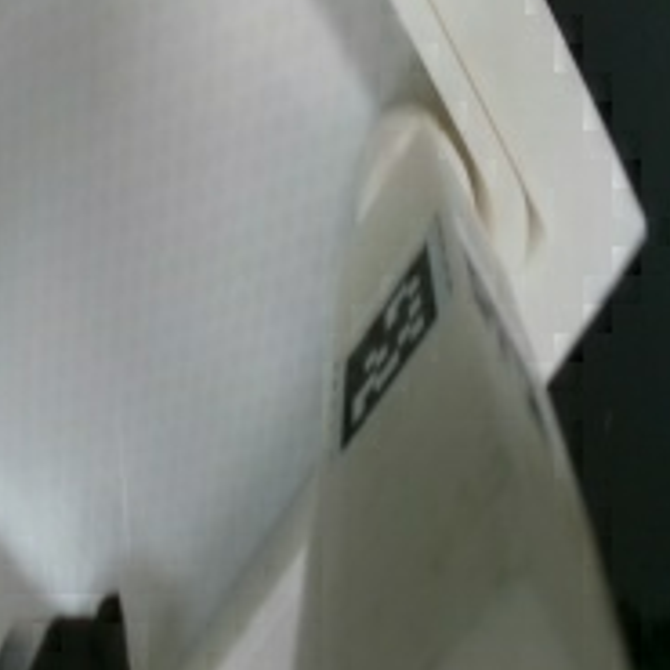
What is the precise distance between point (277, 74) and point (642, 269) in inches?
5.10

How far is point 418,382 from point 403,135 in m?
0.08

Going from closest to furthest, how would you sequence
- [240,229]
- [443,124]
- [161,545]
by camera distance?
[443,124] → [240,229] → [161,545]

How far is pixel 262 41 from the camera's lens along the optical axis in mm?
182

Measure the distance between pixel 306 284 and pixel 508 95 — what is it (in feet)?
0.25

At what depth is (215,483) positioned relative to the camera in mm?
215

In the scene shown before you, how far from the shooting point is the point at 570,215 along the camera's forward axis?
0.17 m

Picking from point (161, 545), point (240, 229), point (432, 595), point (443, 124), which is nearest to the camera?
point (432, 595)

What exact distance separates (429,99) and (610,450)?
0.10 m

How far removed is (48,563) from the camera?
222 millimetres

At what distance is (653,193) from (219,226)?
0.477 ft

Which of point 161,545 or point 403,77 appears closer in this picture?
point 403,77

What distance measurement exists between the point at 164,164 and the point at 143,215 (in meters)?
0.01

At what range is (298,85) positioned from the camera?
184 millimetres

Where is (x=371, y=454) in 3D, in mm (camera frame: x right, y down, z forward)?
(6, 12, 99)

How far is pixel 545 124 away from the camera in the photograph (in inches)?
6.31

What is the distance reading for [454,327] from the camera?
9.7cm

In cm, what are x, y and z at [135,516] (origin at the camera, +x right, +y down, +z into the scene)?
(-7.6, 3.9, 21.8)

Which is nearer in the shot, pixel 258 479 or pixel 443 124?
pixel 443 124

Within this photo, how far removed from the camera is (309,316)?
0.20 meters

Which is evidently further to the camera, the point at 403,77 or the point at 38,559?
the point at 38,559

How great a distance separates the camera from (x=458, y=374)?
90mm

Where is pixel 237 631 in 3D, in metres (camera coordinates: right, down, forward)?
(-0.035, 0.060, 0.203)
